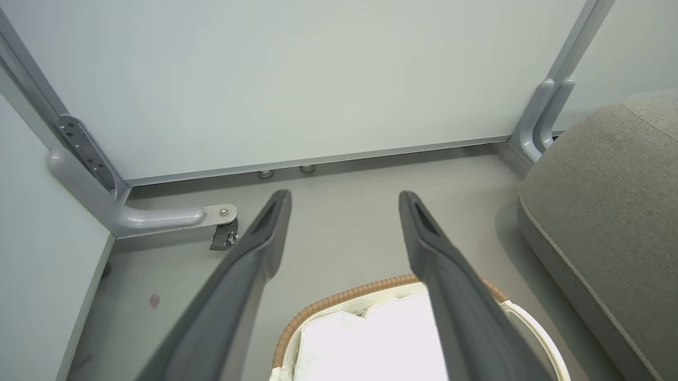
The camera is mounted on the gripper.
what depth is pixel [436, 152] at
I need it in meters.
0.770 meters.
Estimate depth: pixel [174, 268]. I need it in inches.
19.8 inches.
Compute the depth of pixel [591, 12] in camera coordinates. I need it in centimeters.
50.5 centimeters.
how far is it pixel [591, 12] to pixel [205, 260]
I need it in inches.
35.9 inches.
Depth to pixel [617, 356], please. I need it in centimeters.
36.6 centimeters.
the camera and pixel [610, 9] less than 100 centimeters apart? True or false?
True.
